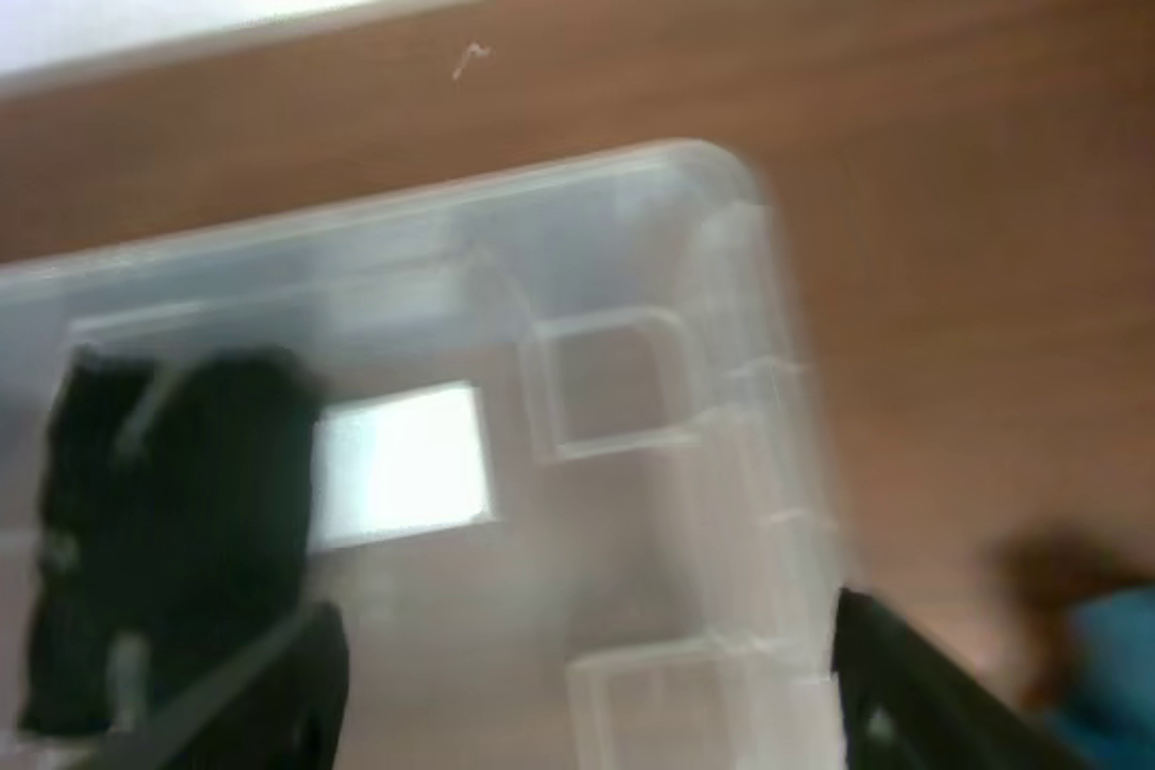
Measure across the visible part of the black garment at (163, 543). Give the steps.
Physical span ~ 11.8 cm
Edge pixels: (42, 531), (304, 557)
Span in the image = sqrt((304 - 42)**2 + (557 - 531)**2) = 263 px
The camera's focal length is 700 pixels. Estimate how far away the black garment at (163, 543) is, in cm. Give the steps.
Depth = focal length * physical span / span in the image = 700 * 11.8 / 263 = 31.4 cm
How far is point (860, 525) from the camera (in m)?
0.351
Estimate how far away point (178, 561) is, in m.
0.312
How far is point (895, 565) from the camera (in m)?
0.345
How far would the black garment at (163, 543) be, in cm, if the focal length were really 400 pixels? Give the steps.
Depth = focal length * physical span / span in the image = 400 * 11.8 / 263 = 17.9 cm
